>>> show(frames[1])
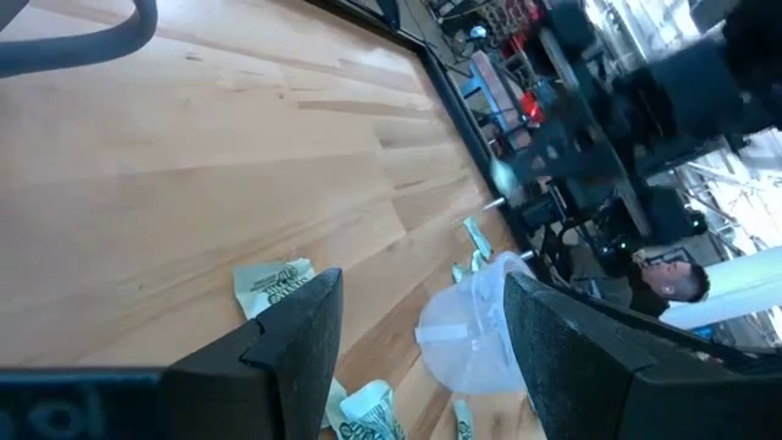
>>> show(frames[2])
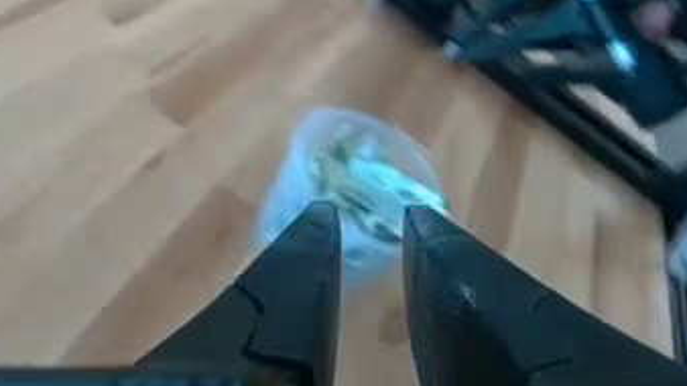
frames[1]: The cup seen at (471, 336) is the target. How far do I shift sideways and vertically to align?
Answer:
Right 4.5cm, down 11.8cm.
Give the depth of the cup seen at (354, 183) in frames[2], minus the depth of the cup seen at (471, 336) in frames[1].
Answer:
10.4cm.
